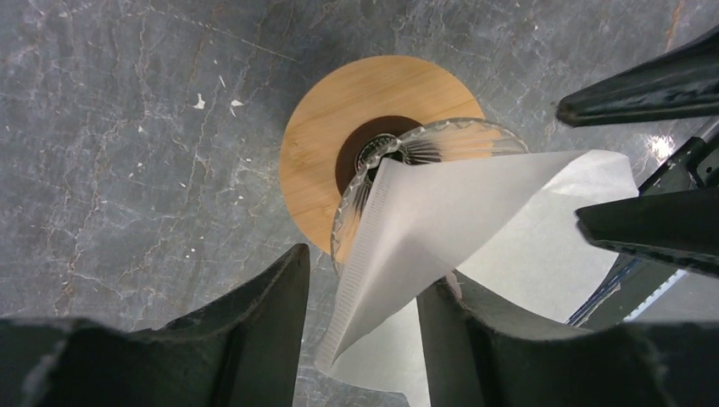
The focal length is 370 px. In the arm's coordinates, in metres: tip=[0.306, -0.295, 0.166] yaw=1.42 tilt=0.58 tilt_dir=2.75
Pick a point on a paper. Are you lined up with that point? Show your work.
Paper: pixel (522, 253)
Going straight down, the gripper lands at: (355, 234)
Gap right in the image ≈ 0.071 m
Gap up in the image ≈ -0.006 m
Image right, in the arm's axes = (cos(yaw), sin(yaw)) = (cos(1.42), sin(1.42)) = (0.150, 0.989)
Image up, in the arm's axes = (-sin(yaw), cos(yaw)) = (-0.989, 0.150)
Move = gap right * image right + gap up * image up = 0.071 * (0.150, 0.989) + (-0.006) * (-0.989, 0.150) = (0.017, 0.069) m
Goal = tip + move = (0.306, -0.295) + (0.017, 0.069) = (0.323, -0.226) m
Length of the move = sqrt(0.017^2 + 0.069^2) = 0.071 m
Lined up (within 0.02 m)? 0.071 >= 0.02, so no
